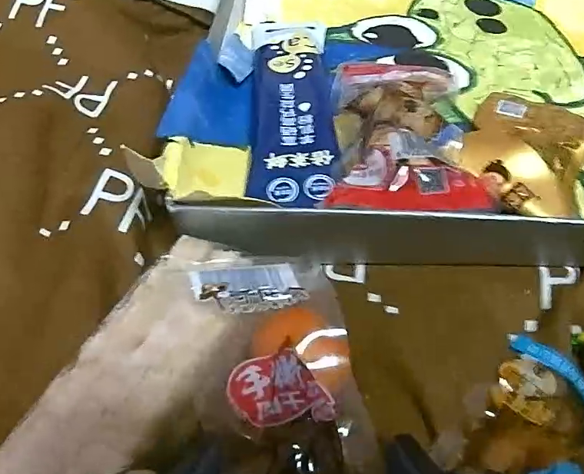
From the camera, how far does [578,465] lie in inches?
5.92

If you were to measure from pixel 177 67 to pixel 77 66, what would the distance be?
55 mm

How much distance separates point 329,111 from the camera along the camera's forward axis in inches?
10.28

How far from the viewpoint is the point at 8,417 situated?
0.153 metres

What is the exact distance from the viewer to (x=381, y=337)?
7.77 inches

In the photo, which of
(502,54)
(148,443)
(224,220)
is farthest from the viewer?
(502,54)

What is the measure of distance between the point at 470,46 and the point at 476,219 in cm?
17.5

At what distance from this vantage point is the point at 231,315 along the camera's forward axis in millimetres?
174

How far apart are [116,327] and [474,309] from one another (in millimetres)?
129

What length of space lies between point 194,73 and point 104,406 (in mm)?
162

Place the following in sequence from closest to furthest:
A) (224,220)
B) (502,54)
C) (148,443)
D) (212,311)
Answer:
1. (148,443)
2. (212,311)
3. (224,220)
4. (502,54)

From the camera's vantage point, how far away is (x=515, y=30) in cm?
33.4

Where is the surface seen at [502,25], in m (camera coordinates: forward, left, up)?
(0.338, -0.135, 0.142)

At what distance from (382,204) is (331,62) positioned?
0.146m

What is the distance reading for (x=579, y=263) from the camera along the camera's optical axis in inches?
8.40

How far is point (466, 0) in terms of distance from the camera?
1.162ft

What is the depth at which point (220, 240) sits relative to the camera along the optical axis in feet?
0.685

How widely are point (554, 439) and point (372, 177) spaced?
0.111m

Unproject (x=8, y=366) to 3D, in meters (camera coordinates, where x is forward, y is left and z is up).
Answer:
(0.165, 0.092, -0.039)

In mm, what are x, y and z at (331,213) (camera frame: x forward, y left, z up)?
(196, -14, 8)

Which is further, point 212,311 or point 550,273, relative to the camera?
point 550,273

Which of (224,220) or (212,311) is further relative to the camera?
(224,220)

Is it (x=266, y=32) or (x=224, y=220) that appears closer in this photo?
(x=224, y=220)
